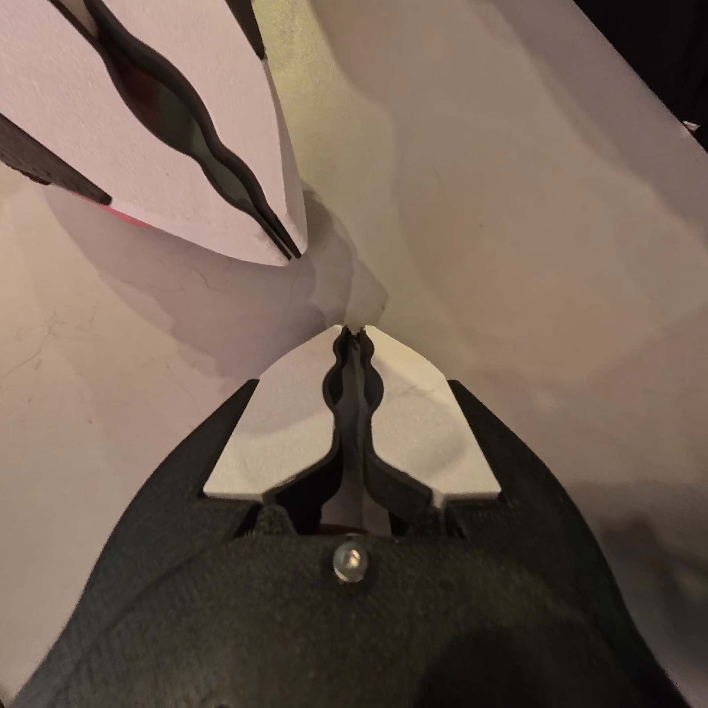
The distance from the camera to the spot at (x=626, y=618) is 1.8in.
Seen from the camera, the spot at (x=697, y=629) lies at a depth of 5.6in.
The distance between the camera and the spot at (x=243, y=660) comes out to 1.5in.
In this image, the depth of the spot at (x=596, y=343) is roughly 5.9in.
